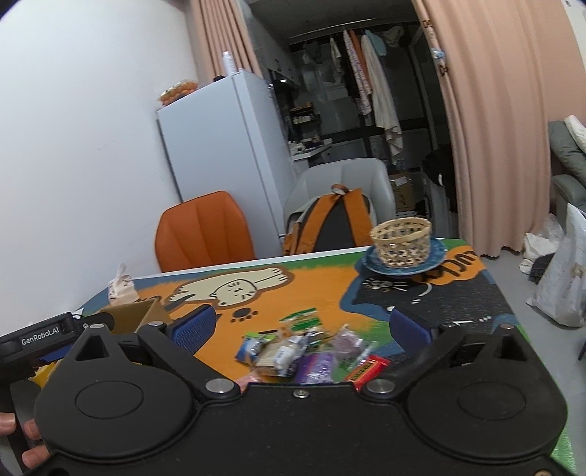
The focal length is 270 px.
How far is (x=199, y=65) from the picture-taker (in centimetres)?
151.9

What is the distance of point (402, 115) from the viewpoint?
2.806 m

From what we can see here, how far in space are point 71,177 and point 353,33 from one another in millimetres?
2489

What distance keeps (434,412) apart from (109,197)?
1.232m

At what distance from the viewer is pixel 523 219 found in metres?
1.363

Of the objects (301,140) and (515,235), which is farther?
(301,140)

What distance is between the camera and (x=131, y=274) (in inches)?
39.46

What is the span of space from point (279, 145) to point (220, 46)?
831mm

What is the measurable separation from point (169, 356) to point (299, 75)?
3431 mm

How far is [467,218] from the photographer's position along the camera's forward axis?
1.444m

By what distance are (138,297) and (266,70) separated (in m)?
1.741

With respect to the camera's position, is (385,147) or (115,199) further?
(385,147)

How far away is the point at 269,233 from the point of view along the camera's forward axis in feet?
4.344

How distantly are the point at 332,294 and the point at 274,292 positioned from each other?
0.409 ft

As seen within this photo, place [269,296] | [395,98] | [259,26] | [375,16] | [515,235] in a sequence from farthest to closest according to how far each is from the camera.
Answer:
1. [395,98]
2. [375,16]
3. [259,26]
4. [515,235]
5. [269,296]

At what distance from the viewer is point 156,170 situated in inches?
47.70

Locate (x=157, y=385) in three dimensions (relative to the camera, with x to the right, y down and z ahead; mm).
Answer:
(-34, 34, 51)

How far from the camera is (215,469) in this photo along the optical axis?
3.2 centimetres

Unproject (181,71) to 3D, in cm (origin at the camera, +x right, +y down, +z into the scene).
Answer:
(-77.9, -110.6, 140.6)

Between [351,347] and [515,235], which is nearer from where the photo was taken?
[351,347]

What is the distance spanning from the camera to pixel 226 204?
121.2 cm

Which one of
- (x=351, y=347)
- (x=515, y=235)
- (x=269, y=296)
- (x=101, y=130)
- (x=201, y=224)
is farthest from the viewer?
(x=515, y=235)

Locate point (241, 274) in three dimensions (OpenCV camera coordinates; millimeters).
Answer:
(-147, 81, 658)
